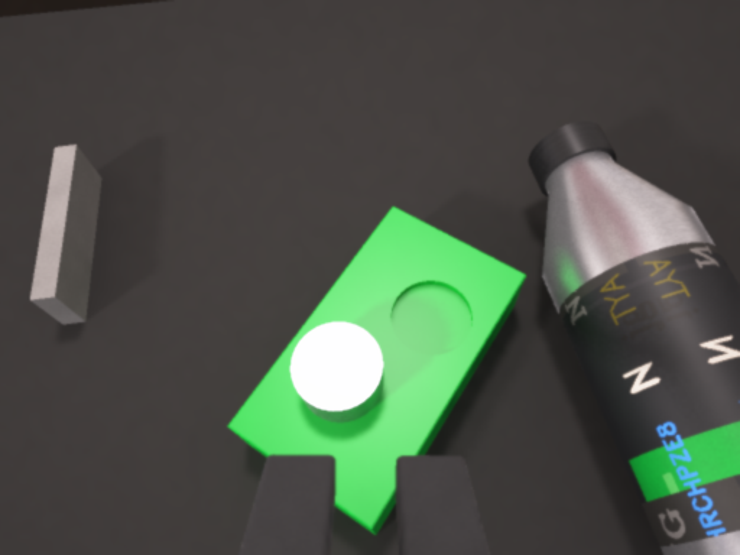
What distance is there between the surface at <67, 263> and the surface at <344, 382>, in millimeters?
130
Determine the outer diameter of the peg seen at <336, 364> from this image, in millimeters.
28
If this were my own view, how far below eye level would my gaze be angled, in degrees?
63
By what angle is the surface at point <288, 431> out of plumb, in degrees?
90
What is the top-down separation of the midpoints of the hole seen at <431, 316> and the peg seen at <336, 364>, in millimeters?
38
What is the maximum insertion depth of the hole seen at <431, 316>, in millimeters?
3
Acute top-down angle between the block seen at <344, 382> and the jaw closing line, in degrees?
57
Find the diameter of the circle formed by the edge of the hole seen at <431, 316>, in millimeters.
28
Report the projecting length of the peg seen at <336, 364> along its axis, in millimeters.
16
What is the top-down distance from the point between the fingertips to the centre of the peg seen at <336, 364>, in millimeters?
42
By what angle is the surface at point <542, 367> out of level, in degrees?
0
